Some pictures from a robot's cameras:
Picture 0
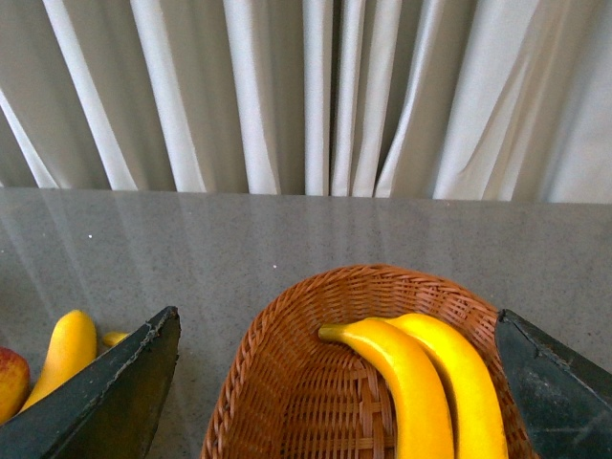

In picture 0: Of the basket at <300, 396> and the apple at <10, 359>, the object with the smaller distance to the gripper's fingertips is the basket.
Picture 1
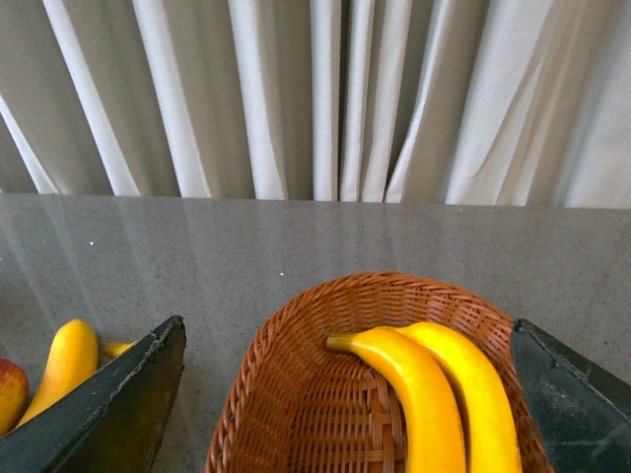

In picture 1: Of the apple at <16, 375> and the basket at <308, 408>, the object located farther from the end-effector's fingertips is the apple.
